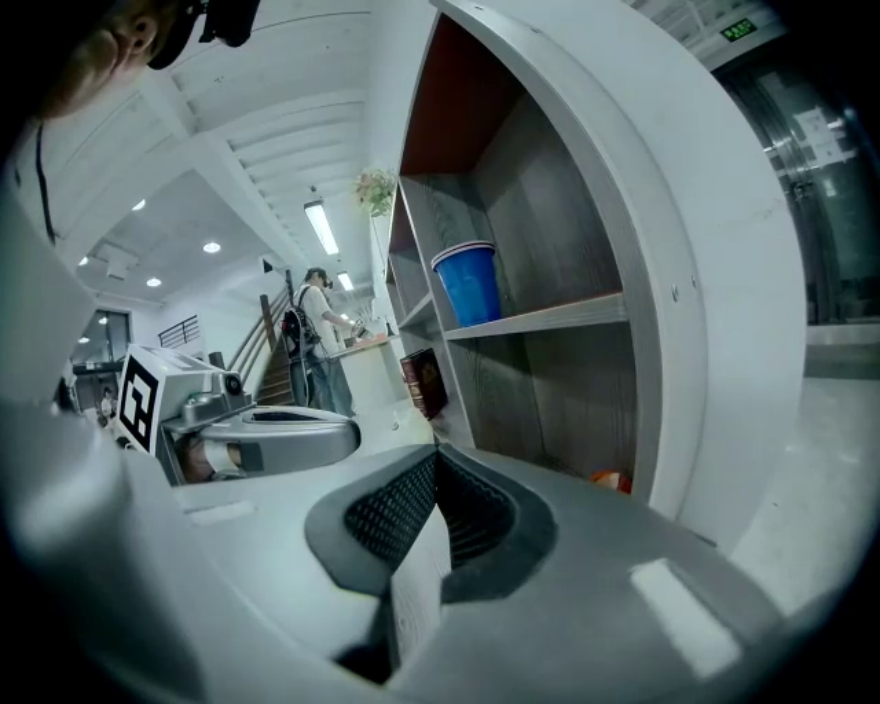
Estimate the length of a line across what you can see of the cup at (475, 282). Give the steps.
Actual span: about 5.6 cm
Opposite edges: (445, 289), (496, 278)
Span in the image = sqrt((496 - 445)^2 + (289 - 278)^2) = 52 px
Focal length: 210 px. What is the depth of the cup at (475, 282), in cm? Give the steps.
Depth = focal length * actual span / span in the image = 210 * 5.6 / 52 = 22.6 cm
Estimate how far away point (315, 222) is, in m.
1.86
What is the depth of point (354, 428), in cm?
12.1
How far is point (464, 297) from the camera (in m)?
0.22
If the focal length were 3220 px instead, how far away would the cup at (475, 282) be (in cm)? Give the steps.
Depth = focal length * actual span / span in the image = 3220 * 5.6 / 52 = 346.8 cm
